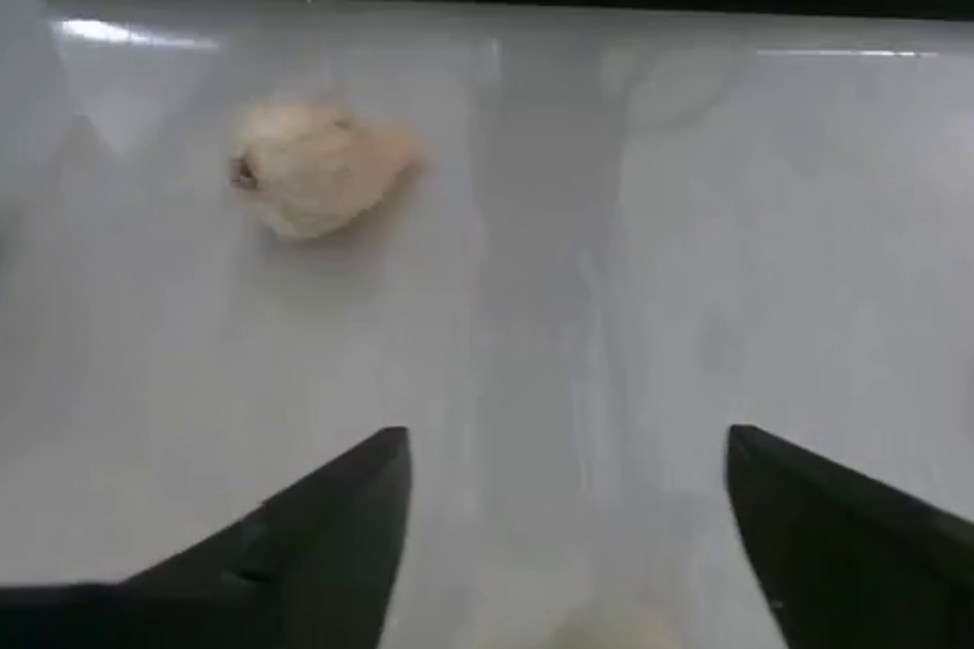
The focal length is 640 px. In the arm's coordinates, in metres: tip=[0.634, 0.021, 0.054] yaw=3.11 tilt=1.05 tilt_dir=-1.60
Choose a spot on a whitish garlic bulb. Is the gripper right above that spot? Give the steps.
Whitish garlic bulb: pixel (577, 646)
Spot straight below the gripper: (552, 551)
Error right in the picture ≈ 0.005 m
Error up in the picture ≈ -0.020 m
Picture right, in the arm's axes = (cos(yaw), sin(yaw)) = (cos(3.11), sin(3.11)) = (-1.000, 0.032)
Picture up, in the arm's axes = (-sin(yaw), cos(yaw)) = (-0.032, -1.000)
Move = error right · picture right + error up · picture up = 0.005 · (-1.000, 0.032) + (-0.020) · (-0.032, -1.000) = (-0.004, 0.020) m
Goal = tip + move = (0.634, 0.021) + (-0.004, 0.020) = (0.630, 0.041) m
Distance to move = √((-0.004)² + 0.020²) = 0.02040 m
Lined up (within 0.02 m)? 0.02040 ≥ 0.02, so no
